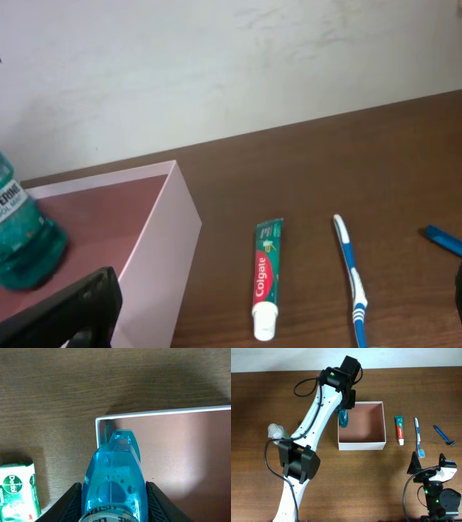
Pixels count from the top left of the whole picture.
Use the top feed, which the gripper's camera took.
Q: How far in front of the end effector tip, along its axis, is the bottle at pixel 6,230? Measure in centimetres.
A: 18.5 centimetres
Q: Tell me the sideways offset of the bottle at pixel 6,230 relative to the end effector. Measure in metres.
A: 0.263 metres to the left
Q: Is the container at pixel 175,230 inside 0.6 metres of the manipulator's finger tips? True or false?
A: true
